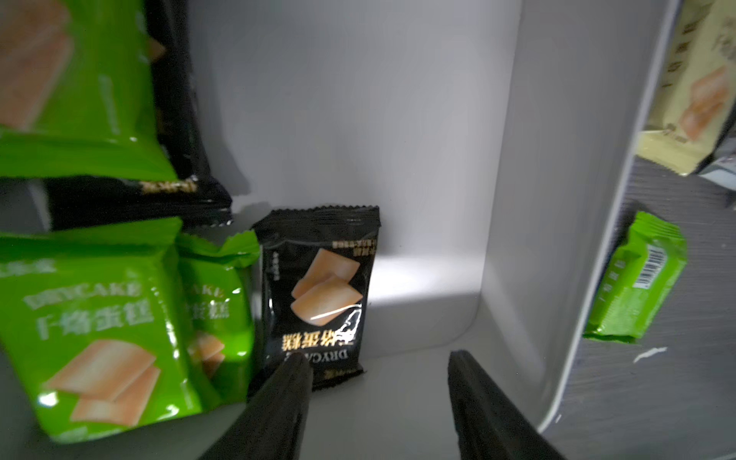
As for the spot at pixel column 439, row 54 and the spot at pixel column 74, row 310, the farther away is the spot at pixel column 439, row 54.
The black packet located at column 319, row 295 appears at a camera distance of 4.0 inches.
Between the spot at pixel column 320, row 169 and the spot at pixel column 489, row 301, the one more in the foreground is the spot at pixel column 320, row 169.
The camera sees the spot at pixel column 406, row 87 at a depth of 4.2 inches.
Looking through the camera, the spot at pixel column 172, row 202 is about 3.3 inches away.
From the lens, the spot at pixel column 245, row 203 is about 4.0 inches away.
